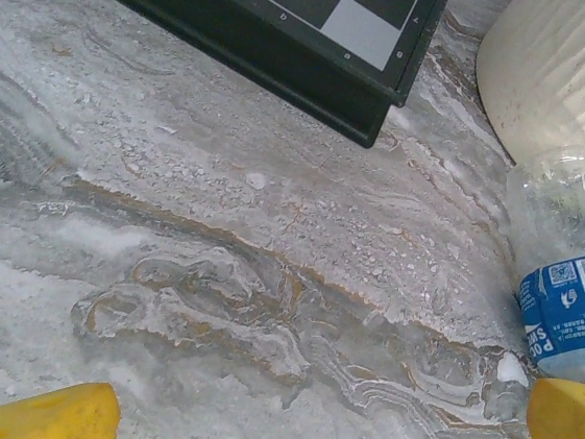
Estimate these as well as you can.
Question: In the left-right direction, how far is the checkerboard seen at [341, 53] from the fingers?
Answer: 11 millimetres to the right.

Question: Must the end effector translate rightward to align with the blue-labelled bottle seen at [581, 293]?
[A] No
[B] Yes
Answer: B

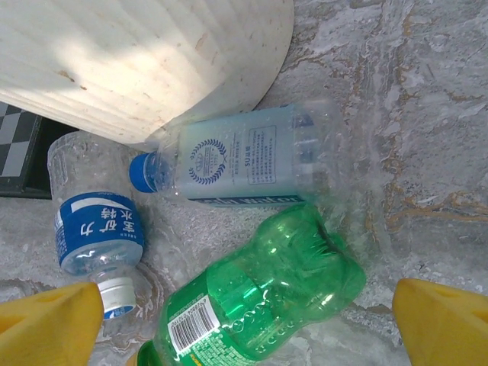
Question: In the left-right direction, how far is the green bottle seen at [259, 297] from the fingers?
Answer: 6 millimetres to the right.

